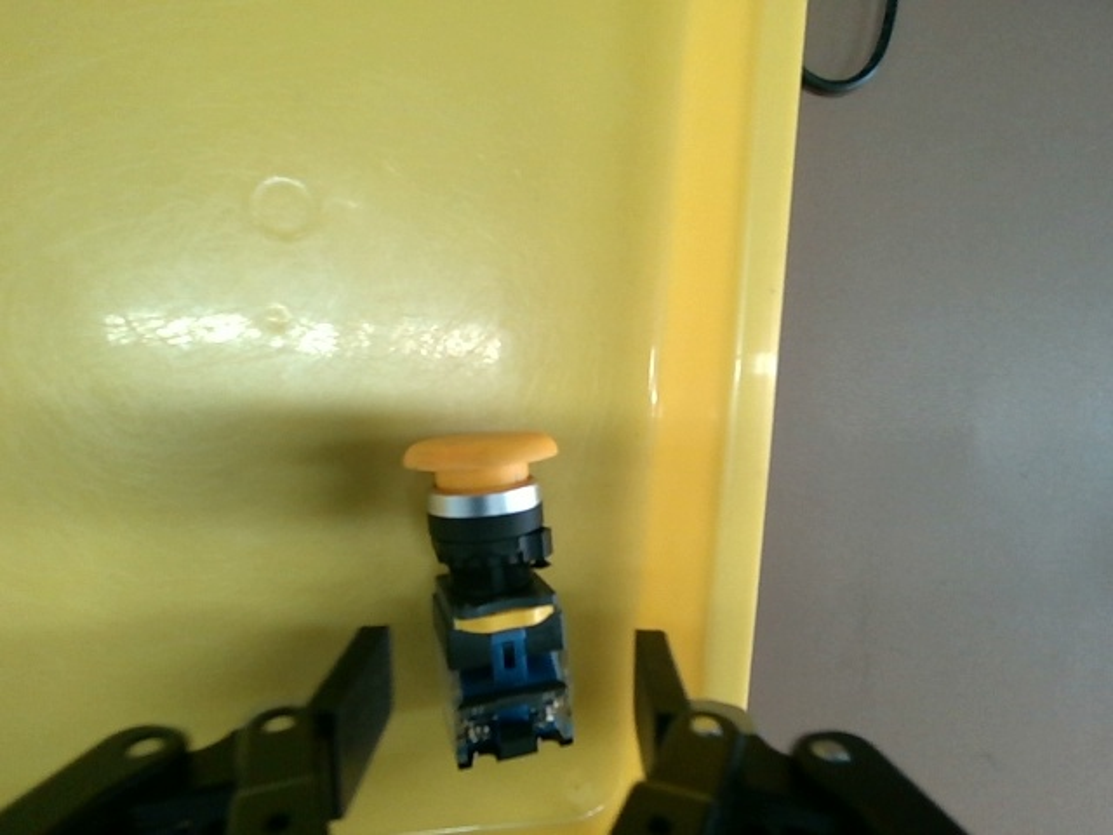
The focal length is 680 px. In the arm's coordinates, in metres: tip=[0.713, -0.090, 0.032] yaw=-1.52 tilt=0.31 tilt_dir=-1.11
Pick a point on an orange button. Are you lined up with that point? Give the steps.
Orange button: pixel (491, 590)
Spot straight below the gripper: (516, 665)
Gap right in the picture ~ -0.006 m
Gap up in the picture ~ 0.018 m
Picture right, in the arm's axes = (cos(yaw), sin(yaw)) = (cos(-1.52), sin(-1.52)) = (0.051, -0.999)
Picture up, in the arm's axes = (-sin(yaw), cos(yaw)) = (0.999, 0.051)
Move = gap right * picture right + gap up * picture up = -0.006 * (0.051, -0.999) + 0.018 * (0.999, 0.051) = (0.018, 0.007) m
New position = tip + move = (0.713, -0.090) + (0.018, 0.007) = (0.731, -0.083) m
Distance to move = sqrt(0.018**2 + 0.007**2) = 0.019 m
Lined up (within 0.02 m)? 0.019 < 0.02, so yes
